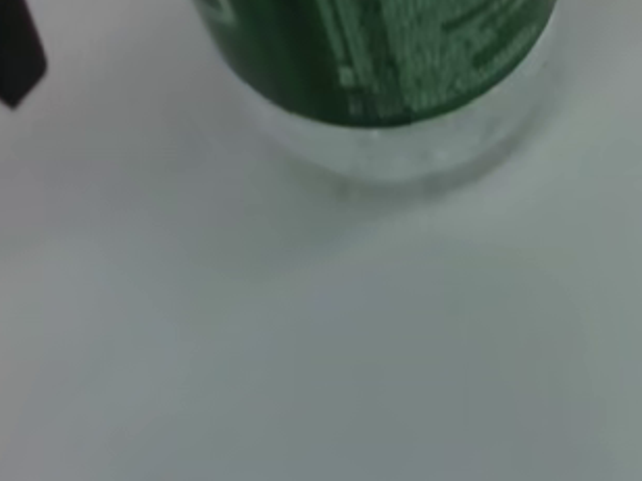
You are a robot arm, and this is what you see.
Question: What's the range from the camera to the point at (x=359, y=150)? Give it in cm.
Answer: 20.5

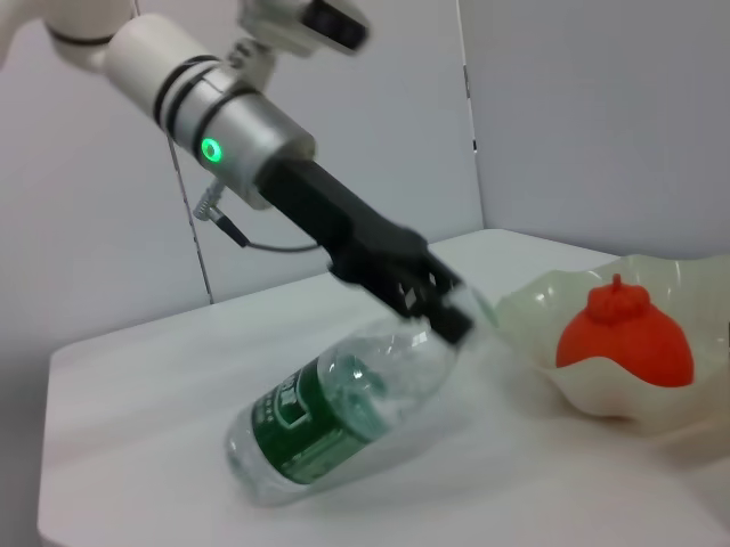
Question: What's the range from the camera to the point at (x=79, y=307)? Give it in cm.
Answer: 79.1

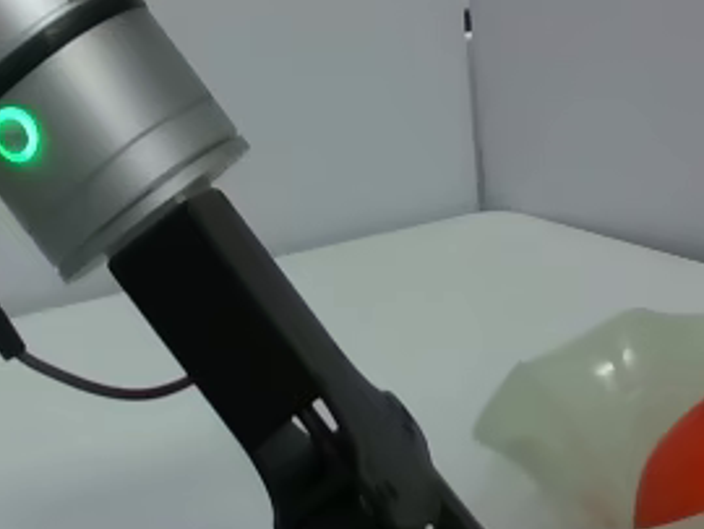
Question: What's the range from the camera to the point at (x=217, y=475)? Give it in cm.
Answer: 61.9

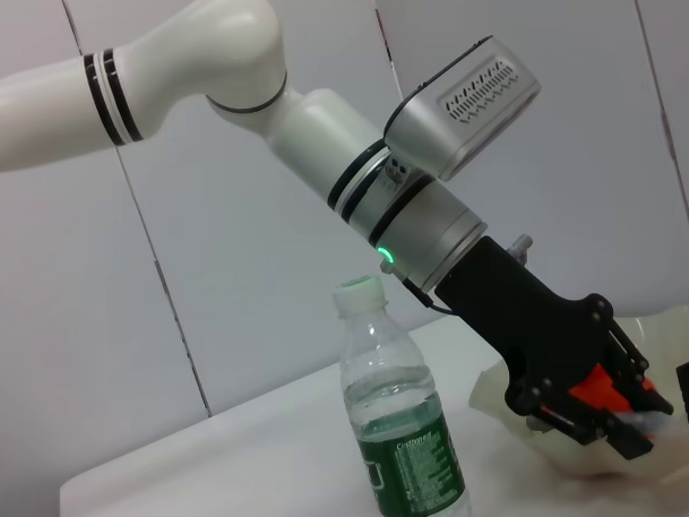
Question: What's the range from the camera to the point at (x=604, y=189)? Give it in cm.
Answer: 73.4

